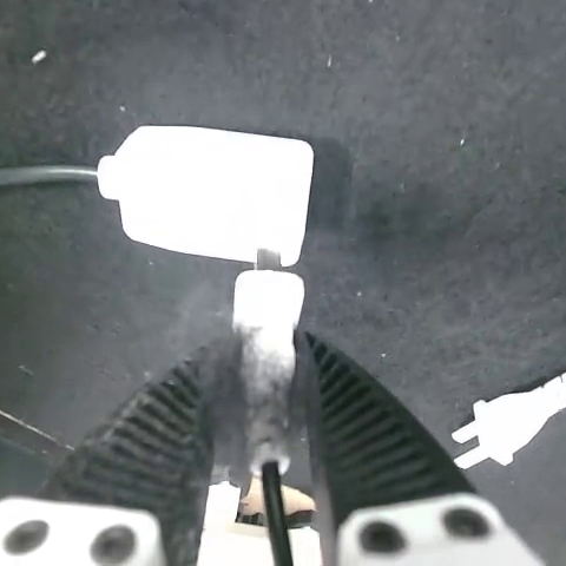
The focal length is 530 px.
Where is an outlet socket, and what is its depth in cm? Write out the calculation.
Location: (212, 190)
Opposite edges: (99, 179), (308, 205)
Size in pixels = sqrt((308 - 99)^2 + (205 - 179)^2) = 211 px
Real size: about 5.6 cm
Depth = focal length * real size / size in pixels = 530 * 5.6 / 211 = 14.1 cm
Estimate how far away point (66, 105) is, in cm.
14.2
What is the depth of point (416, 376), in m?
0.196
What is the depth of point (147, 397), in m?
0.106
